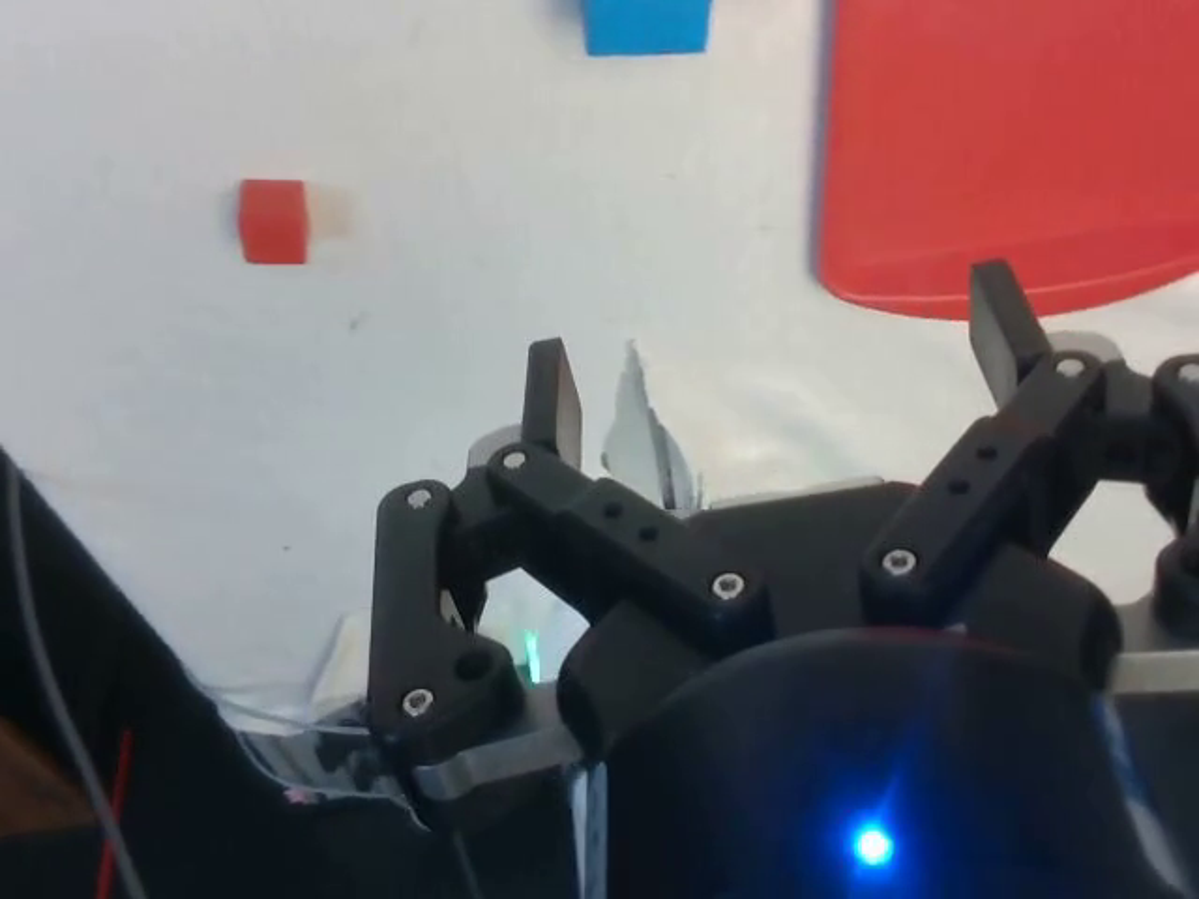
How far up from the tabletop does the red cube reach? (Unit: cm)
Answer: 3.1 cm
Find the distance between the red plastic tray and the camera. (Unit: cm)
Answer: 57.8 cm
